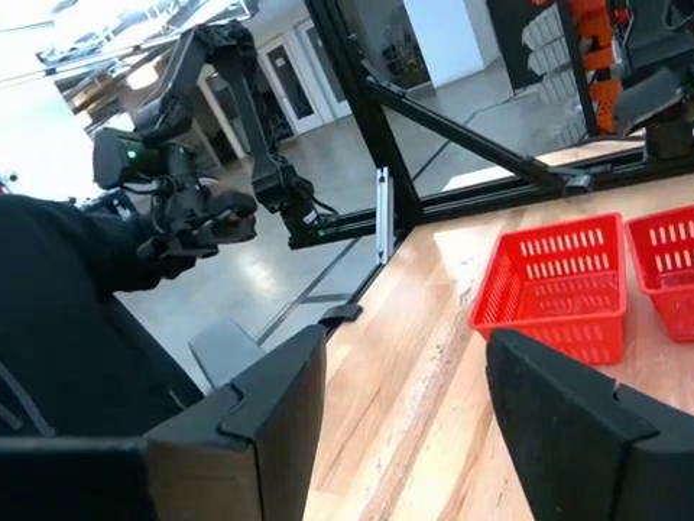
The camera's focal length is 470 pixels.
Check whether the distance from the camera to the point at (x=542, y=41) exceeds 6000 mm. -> No
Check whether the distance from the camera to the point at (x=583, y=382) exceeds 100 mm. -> No
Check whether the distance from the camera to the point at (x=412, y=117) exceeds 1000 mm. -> No
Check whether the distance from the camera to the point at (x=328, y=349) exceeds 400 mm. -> Yes
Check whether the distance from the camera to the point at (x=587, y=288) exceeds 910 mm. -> No
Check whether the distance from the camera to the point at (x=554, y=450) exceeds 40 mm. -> Yes
